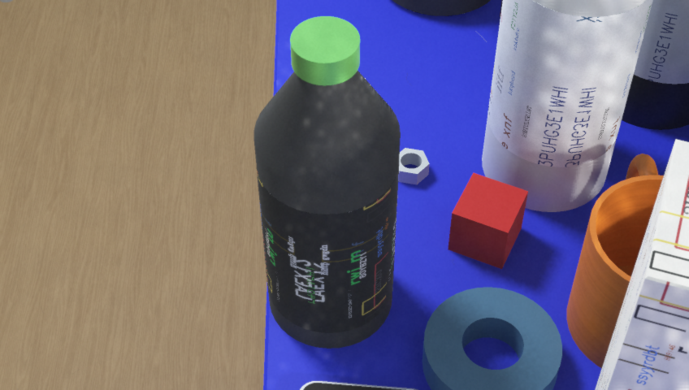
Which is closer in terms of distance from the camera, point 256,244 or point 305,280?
point 305,280

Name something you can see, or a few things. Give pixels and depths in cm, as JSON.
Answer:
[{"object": "nut", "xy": [416, 160], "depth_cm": 68.6}, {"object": "cube", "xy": [487, 220], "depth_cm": 61.9}]

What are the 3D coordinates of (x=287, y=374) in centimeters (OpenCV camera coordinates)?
(-3.0, 9.5, 59.4)

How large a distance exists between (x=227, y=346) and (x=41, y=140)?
1.552 feet

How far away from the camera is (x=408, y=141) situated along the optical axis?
70.3 centimetres

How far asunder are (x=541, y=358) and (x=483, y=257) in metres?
0.081

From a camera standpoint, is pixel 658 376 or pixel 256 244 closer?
pixel 658 376

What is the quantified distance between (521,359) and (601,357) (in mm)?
46

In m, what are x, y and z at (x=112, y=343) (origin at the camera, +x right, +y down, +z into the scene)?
(-0.300, 0.191, 1.455)

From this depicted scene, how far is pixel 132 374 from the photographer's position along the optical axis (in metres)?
1.424

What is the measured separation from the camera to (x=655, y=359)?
1.367 ft

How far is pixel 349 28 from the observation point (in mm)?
487

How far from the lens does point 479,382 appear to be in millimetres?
569

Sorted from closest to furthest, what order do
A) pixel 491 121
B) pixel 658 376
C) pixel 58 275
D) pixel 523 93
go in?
1. pixel 658 376
2. pixel 523 93
3. pixel 491 121
4. pixel 58 275

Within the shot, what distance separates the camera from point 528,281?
63.3cm

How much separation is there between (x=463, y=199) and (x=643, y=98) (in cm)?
14.7

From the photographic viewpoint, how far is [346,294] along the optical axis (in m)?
0.569

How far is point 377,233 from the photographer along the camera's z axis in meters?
0.545
